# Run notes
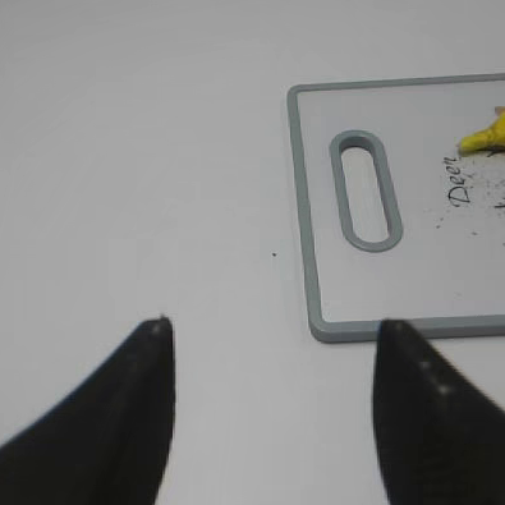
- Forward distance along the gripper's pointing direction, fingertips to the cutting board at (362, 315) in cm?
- approximately 23.4 centimeters
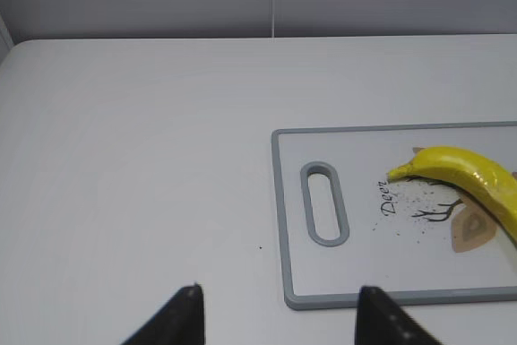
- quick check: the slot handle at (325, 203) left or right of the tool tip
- right
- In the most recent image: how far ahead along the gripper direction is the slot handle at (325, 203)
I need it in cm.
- approximately 32.7 centimeters
